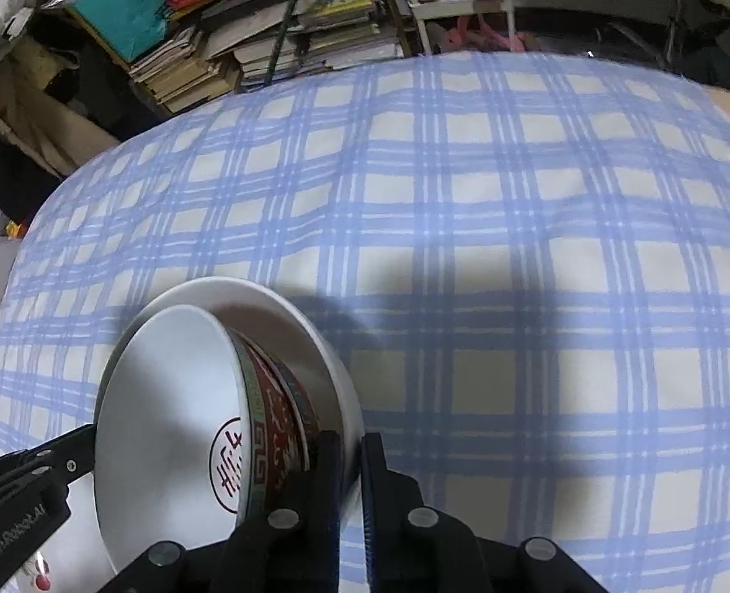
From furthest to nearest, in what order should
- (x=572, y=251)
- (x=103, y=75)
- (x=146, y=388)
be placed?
(x=103, y=75)
(x=572, y=251)
(x=146, y=388)

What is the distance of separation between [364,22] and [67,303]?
88.0 cm

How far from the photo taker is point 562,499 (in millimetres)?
134

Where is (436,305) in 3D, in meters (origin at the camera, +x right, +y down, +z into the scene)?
(0.035, 0.004, 0.186)

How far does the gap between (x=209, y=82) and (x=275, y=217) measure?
868 mm

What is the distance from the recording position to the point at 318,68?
857 mm

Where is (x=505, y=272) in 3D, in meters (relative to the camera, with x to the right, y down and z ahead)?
(0.070, -0.013, 0.183)

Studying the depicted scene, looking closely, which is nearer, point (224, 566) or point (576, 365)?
point (224, 566)

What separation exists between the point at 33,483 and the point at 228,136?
29.1 centimetres

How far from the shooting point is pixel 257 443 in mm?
91

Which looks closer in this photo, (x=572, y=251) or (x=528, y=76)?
(x=572, y=251)

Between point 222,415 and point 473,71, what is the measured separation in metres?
0.296

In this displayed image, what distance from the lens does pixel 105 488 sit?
0.421ft

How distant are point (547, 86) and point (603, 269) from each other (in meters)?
0.162

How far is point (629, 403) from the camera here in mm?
139

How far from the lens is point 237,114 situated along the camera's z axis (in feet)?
0.993

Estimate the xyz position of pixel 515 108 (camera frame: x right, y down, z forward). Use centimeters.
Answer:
(10.5, -13.4, 23.0)

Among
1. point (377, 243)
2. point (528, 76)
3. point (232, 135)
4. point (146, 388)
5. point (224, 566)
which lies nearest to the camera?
point (224, 566)

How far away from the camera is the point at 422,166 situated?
0.224m

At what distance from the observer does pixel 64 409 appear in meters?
0.231

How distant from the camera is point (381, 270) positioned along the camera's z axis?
0.659 feet

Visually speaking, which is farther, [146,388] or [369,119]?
[369,119]

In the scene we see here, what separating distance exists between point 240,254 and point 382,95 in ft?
0.521
